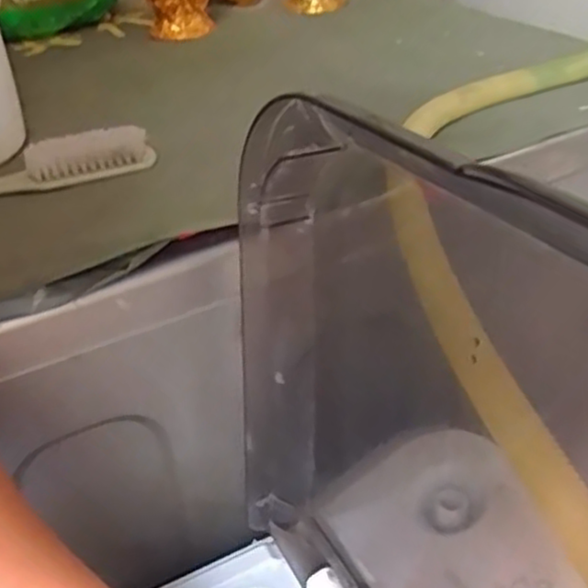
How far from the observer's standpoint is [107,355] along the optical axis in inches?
13.33

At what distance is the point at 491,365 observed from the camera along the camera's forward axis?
26.2cm

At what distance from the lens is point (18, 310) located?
302mm

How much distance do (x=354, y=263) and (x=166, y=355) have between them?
0.104 m

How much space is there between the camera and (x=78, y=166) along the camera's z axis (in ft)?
1.329

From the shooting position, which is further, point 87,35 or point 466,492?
point 87,35

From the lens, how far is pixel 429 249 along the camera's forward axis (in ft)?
0.979

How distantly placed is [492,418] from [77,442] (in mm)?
202

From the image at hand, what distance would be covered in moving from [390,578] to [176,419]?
0.422 ft

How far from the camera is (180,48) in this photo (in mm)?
638

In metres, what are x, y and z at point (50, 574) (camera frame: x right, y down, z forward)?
(-0.086, 0.100, 0.260)

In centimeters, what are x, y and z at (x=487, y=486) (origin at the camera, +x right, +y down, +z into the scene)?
(9.1, 9.1, 35.4)

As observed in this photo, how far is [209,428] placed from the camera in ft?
1.277

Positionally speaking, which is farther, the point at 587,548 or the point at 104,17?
the point at 104,17

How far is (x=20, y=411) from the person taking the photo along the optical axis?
0.330 m

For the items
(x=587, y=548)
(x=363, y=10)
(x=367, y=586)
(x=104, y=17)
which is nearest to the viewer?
(x=587, y=548)

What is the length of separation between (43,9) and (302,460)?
0.525 m

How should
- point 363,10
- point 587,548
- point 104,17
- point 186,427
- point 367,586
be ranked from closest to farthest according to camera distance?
point 587,548
point 367,586
point 186,427
point 363,10
point 104,17

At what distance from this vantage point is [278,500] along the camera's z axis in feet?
1.235

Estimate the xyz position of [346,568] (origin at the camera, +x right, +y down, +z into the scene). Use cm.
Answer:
(2.4, 12.8, 34.7)

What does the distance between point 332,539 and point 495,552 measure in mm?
75

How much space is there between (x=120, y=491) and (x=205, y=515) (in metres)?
0.056

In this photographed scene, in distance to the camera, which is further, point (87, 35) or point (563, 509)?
point (87, 35)
